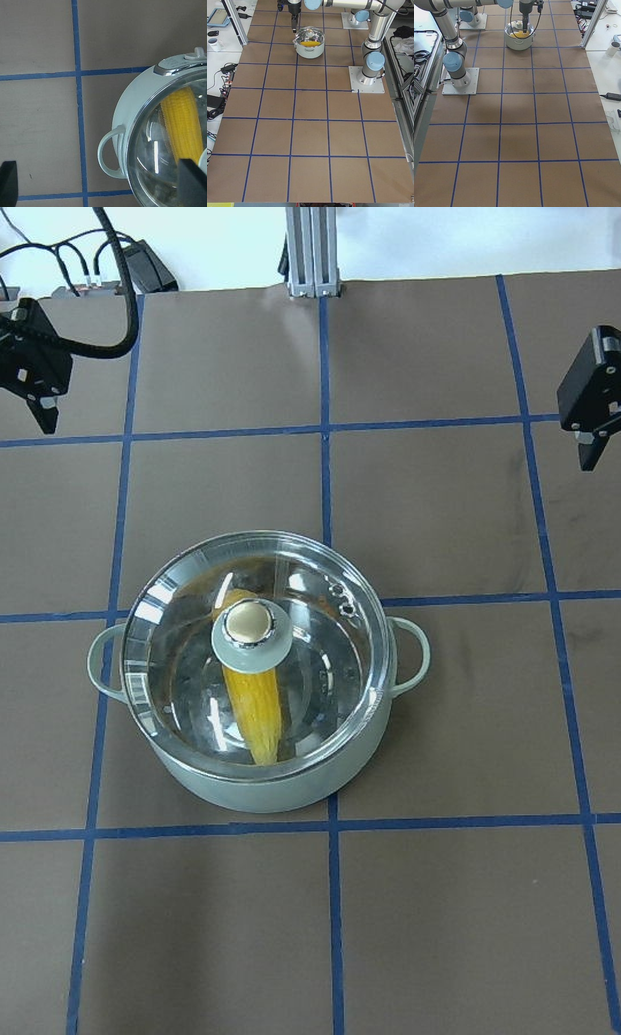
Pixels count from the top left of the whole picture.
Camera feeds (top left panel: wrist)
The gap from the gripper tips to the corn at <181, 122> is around 0.28 meters.
